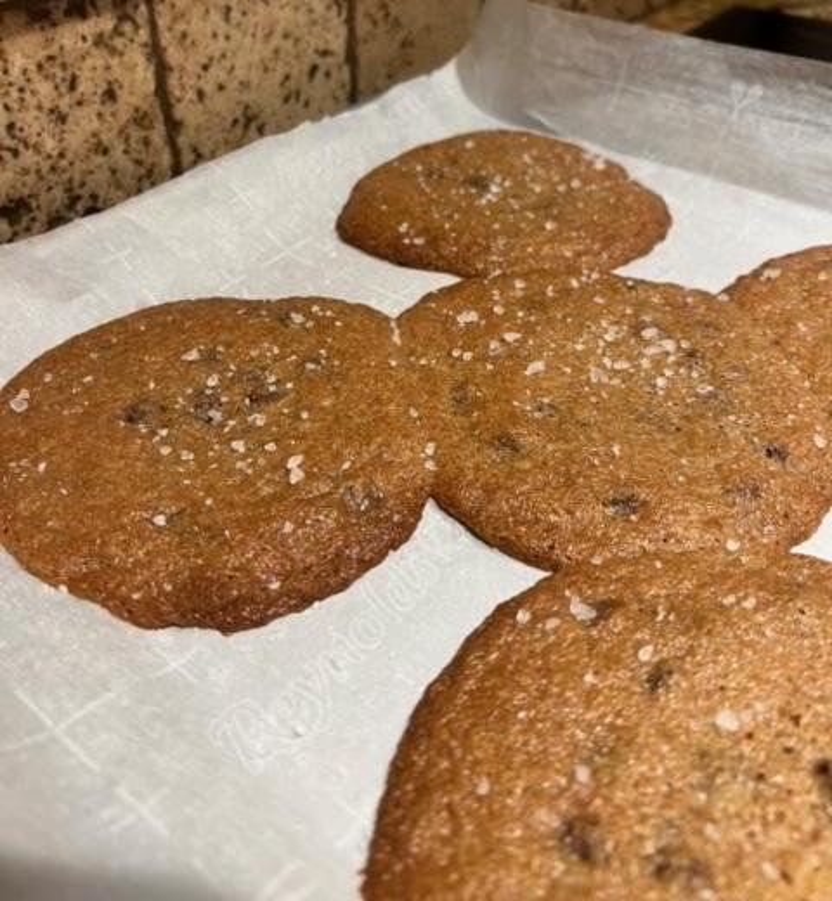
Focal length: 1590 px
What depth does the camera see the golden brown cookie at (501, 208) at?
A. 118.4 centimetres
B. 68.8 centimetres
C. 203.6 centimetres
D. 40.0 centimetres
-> D
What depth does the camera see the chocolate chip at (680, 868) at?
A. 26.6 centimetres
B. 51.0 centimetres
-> A
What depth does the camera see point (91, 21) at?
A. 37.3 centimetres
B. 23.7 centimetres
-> A
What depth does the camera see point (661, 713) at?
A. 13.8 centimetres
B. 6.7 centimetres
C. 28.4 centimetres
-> C
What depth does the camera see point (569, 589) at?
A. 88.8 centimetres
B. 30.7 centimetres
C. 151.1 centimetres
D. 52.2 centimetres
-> B
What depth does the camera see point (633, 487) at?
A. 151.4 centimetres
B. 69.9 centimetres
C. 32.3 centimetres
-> C
